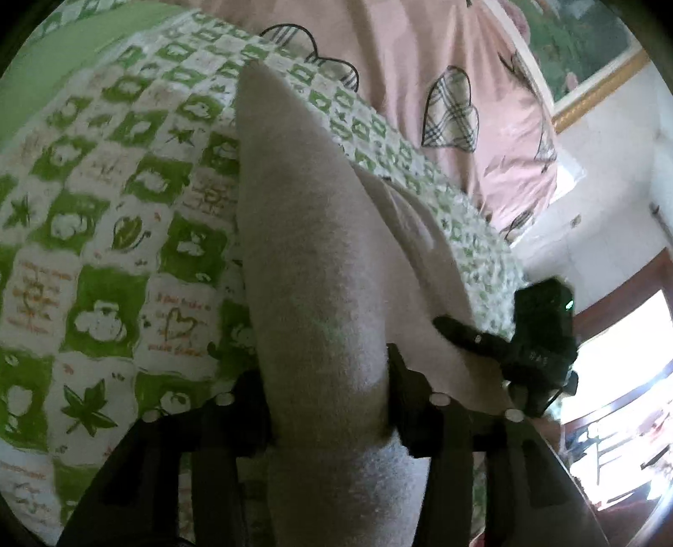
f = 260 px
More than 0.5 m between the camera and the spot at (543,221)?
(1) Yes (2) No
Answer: 1
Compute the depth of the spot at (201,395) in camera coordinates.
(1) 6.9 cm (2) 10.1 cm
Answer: 2
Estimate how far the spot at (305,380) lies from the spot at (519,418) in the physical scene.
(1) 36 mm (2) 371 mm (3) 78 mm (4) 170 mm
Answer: 3
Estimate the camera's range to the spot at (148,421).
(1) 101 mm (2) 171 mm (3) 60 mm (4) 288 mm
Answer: 3
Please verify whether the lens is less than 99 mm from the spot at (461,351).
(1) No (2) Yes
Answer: 1
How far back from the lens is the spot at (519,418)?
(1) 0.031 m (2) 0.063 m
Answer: 2
